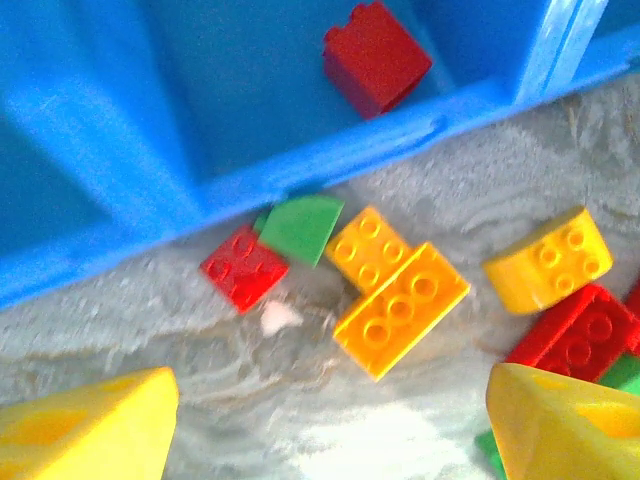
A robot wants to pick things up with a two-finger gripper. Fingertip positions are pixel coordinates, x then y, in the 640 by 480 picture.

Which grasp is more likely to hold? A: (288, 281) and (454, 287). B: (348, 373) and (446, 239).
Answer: B

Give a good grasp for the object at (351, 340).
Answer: [[320, 350], [423, 218]]

